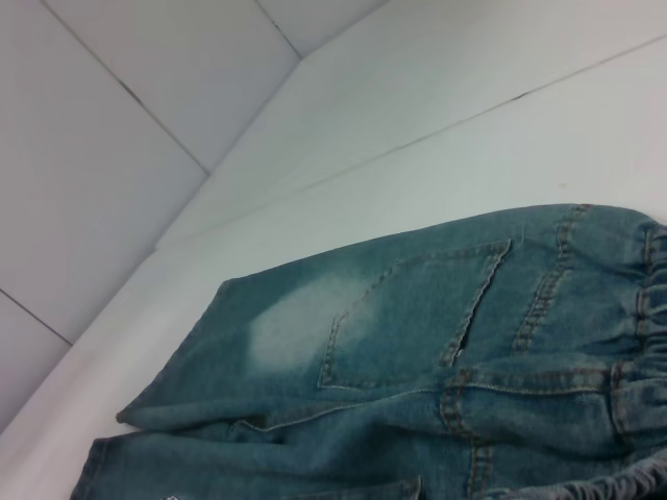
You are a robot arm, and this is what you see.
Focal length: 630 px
Does the camera see the ruffled waist near (646,345) from a shorter distance than the spot at (206,332)? (Y/N)
Y

Find the distance between the spot at (475,426) and the camera.
about 11.9 in

Tell me how far into the scene the spot at (473,108) sits, measured from the camera.
about 23.9 in

How far into the scene is the spot at (488,408), counting from the camera?
about 12.0 in

Looking at this photo, what's the depth of the spot at (108,274)?
about 40.3 in

